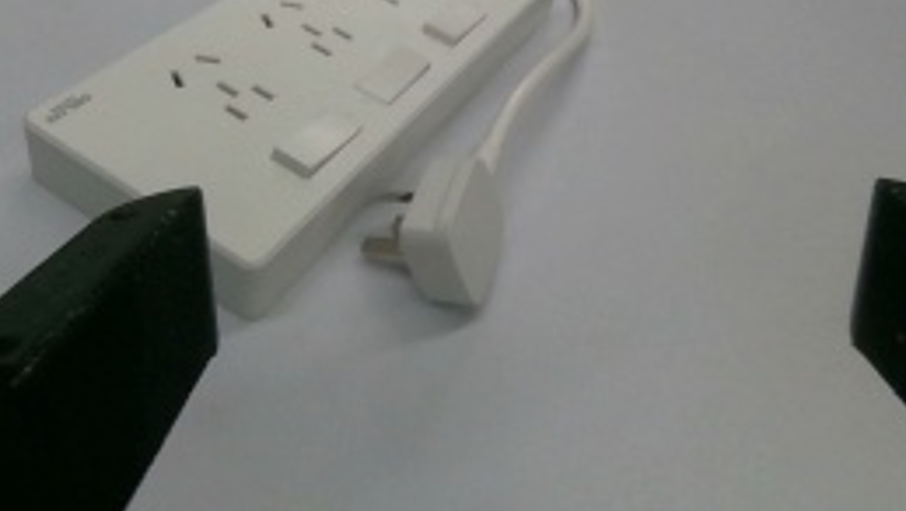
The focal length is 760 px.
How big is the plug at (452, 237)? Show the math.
Physical size ≈ 3.8 cm
Edge pixels: (413, 282), (494, 191)
Size in the image = √((494 − 413)² + (282 − 191)²) = 122 px
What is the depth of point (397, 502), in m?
0.189
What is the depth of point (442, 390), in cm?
21.3
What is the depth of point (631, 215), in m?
0.279
